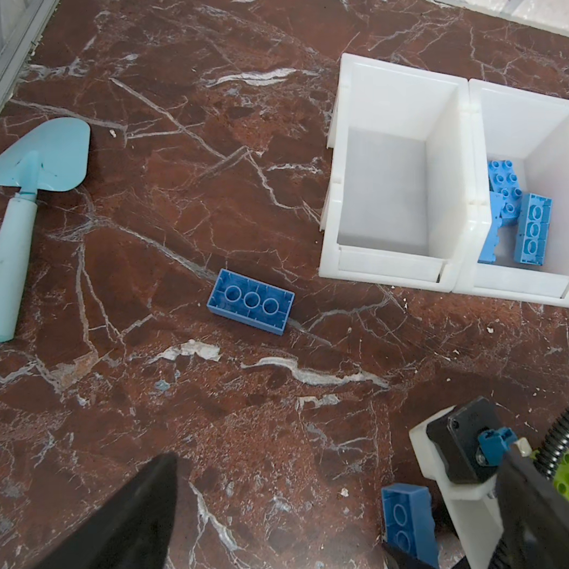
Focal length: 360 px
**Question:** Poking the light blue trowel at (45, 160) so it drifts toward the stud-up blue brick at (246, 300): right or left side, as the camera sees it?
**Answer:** Left.

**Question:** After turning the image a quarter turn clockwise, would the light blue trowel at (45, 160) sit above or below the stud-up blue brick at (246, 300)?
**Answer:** Above.

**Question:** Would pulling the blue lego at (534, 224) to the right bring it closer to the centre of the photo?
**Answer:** No.

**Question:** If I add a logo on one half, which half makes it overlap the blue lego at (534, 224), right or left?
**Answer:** Right.

